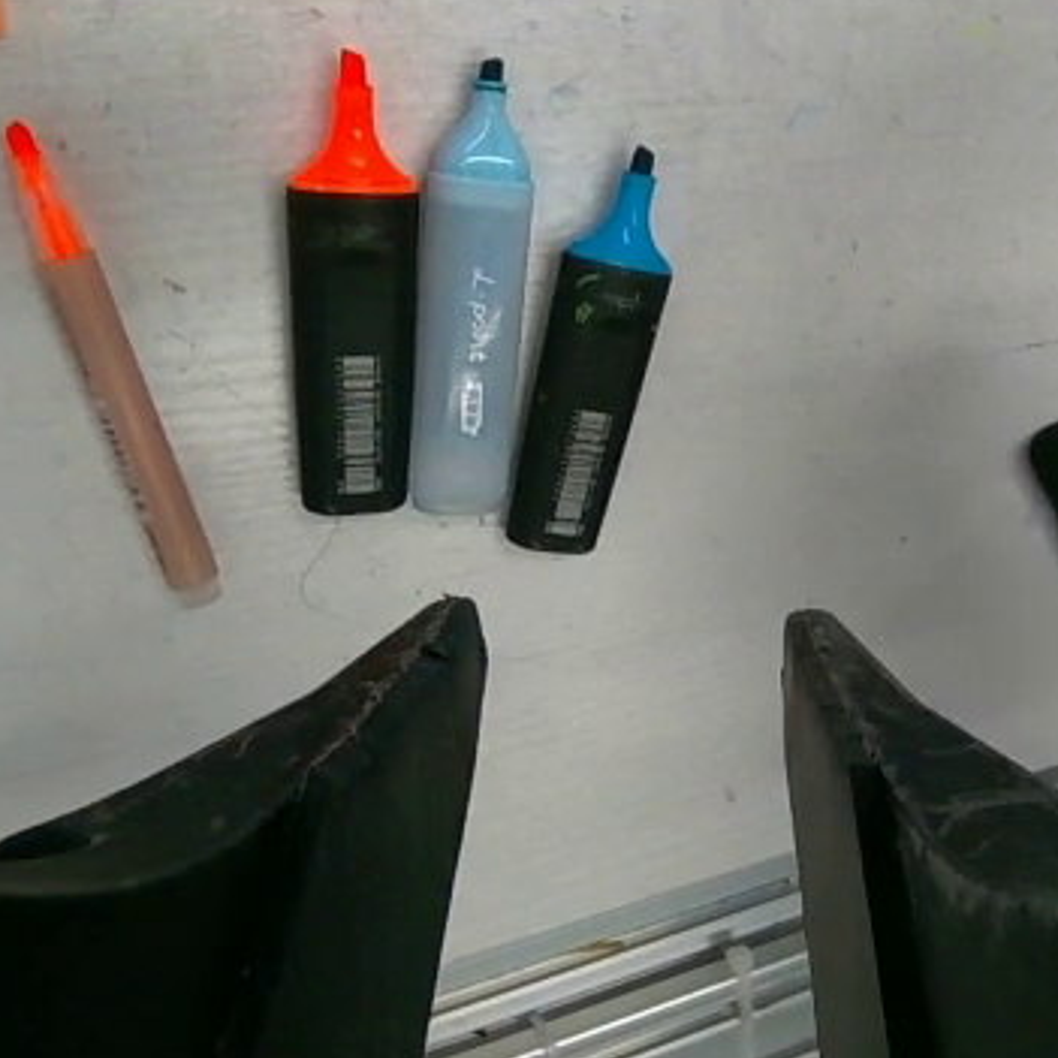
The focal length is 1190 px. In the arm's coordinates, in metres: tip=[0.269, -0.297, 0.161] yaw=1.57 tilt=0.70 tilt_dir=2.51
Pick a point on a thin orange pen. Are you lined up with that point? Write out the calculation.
Thin orange pen: at (116, 384)
Where the gripper would land if it went straight down: (388, 395)
Offset right in the picture ≈ -0.055 m
Offset up in the picture ≈ 0.007 m
Picture right, in the arm's axes = (cos(yaw), sin(yaw)) = (cos(1.57), sin(1.57)) = (0.001, 1.000)
Picture up, in the arm's axes = (-sin(yaw), cos(yaw)) = (-1.000, 0.001)
Move = offset right · picture right + offset up · picture up = -0.055 · (0.001, 1.000) + 0.007 · (-1.000, 0.001) = (-0.007, -0.055) m
Target = tip + move = (0.269, -0.297) + (-0.007, -0.055) = (0.262, -0.352) m
Length of the move = √((-0.007)² + (-0.055)²) = 0.055 m
Lined up (within 0.02 m)? 0.055 ≥ 0.02, so no
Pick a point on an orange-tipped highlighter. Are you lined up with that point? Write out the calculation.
Orange-tipped highlighter: at (351, 324)
Where the gripper would land if it went straight down: (388, 395)
Offset right in the picture ≈ -0.007 m
Offset up in the picture ≈ 0.017 m
Picture right, in the arm's axes = (cos(yaw), sin(yaw)) = (cos(1.57), sin(1.57)) = (0.001, 1.000)
Picture up, in the arm's axes = (-sin(yaw), cos(yaw)) = (-1.000, 0.001)
Move = offset right · picture right + offset up · picture up = -0.007 · (0.001, 1.000) + 0.017 · (-1.000, 0.001) = (-0.017, -0.007) m
Target = tip + move = (0.269, -0.297) + (-0.017, -0.007) = (0.252, -0.304) m
Length of the move = √((-0.017)² + (-0.007)²) = 0.018 m
Lined up (within 0.02 m)? 0.018 < 0.02, so yes
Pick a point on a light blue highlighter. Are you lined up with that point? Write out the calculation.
Light blue highlighter: at (471, 308)
Where the gripper would land if it went straight down: (388, 395)
Offset right in the picture ≈ 0.020 m
Offset up in the picture ≈ 0.018 m
Picture right, in the arm's axes = (cos(yaw), sin(yaw)) = (cos(1.57), sin(1.57)) = (0.001, 1.000)
Picture up, in the arm's axes = (-sin(yaw), cos(yaw)) = (-1.000, 0.001)
Move = offset right · picture right + offset up · picture up = 0.020 · (0.001, 1.000) + 0.018 · (-1.000, 0.001) = (-0.018, 0.020) m
Target = tip + move = (0.269, -0.297) + (-0.018, 0.020) = (0.251, -0.277) m
Length of the move = √((-0.018)² + 0.020²) = 0.027 m
Lined up (within 0.02 m)? 0.027 ≥ 0.02, so no
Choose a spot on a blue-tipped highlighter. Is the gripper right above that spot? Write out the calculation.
Blue-tipped highlighter: at (586, 369)
Where the gripper would land if it went straight down: (388, 395)
Offset right in the picture ≈ 0.046 m
Offset up in the picture ≈ 0.001 m
Picture right, in the arm's axes = (cos(yaw), sin(yaw)) = (cos(1.57), sin(1.57)) = (0.001, 1.000)
Picture up, in the arm's axes = (-sin(yaw), cos(yaw)) = (-1.000, 0.001)
Move = offset right · picture right + offset up · picture up = 0.046 · (0.001, 1.000) + 0.001 · (-1.000, 0.001) = (-0.001, 0.046) m
Target = tip + move = (0.269, -0.297) + (-0.001, 0.046) = (0.268, -0.251) m
Length of the move = √((-0.001)² + 0.046²) = 0.046 m
Lined up (within 0.02 m)? 0.046 ≥ 0.02, so no
